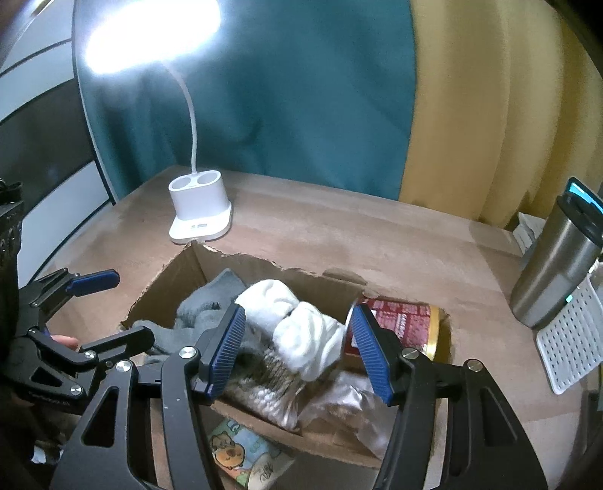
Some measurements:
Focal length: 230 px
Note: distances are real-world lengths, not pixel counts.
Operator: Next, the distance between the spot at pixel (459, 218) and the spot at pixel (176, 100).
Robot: ~633 mm.
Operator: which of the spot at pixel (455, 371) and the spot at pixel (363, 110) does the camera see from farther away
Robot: The spot at pixel (363, 110).
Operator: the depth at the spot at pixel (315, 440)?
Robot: ~139 mm.
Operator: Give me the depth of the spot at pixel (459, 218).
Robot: ~342 mm.
